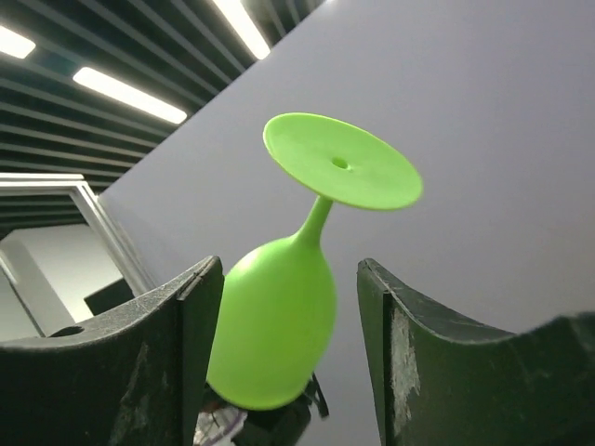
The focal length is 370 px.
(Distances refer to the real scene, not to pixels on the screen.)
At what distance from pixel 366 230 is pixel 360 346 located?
227mm

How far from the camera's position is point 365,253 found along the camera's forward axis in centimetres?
69.3

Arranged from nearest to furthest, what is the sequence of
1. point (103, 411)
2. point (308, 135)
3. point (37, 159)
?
point (103, 411) → point (308, 135) → point (37, 159)

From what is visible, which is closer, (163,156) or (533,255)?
(533,255)

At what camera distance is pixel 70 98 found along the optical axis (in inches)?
92.66

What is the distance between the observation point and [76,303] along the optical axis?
3252mm

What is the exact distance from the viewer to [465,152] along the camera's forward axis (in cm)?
63.4

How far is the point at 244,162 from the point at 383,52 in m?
0.333

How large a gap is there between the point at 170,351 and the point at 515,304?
68.4 centimetres

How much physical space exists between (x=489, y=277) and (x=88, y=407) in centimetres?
68.7

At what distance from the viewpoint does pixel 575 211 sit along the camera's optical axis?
60.1cm

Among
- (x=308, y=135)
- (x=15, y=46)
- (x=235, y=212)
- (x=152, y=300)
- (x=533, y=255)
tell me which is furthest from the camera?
(x=15, y=46)

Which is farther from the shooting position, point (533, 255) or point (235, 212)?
point (235, 212)

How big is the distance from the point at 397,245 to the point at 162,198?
0.505 metres

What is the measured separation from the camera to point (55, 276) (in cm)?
323.5

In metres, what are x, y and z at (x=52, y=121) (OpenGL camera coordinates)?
(-1.688, 0.665, -2.421)

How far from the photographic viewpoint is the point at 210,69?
303.5cm

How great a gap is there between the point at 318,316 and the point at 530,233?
0.561 m

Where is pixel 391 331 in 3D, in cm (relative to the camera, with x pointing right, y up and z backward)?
(2.4, -3.1, -10.1)

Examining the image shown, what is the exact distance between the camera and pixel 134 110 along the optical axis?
2.906m

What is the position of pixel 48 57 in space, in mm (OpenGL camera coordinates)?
(-1410, 901, -1992)

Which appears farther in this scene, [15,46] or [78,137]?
[78,137]

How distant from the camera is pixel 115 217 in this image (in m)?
0.828
